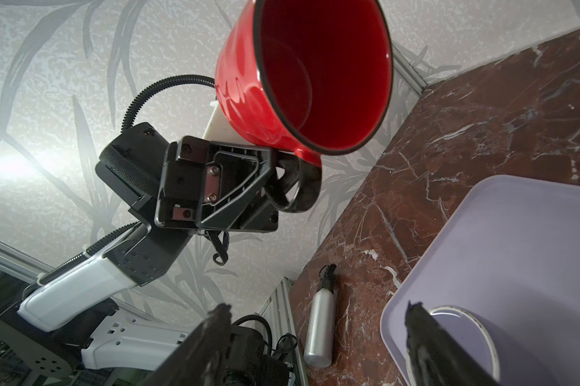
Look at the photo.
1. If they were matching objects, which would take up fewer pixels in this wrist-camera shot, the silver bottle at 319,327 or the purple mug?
The silver bottle.
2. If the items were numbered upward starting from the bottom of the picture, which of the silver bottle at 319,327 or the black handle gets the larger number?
The black handle.
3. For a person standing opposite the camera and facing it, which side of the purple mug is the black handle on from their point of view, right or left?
Right.
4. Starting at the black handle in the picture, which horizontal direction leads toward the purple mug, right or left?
Right.
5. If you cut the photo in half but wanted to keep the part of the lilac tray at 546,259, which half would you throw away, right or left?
Left.
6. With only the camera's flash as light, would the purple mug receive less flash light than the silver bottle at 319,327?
No.
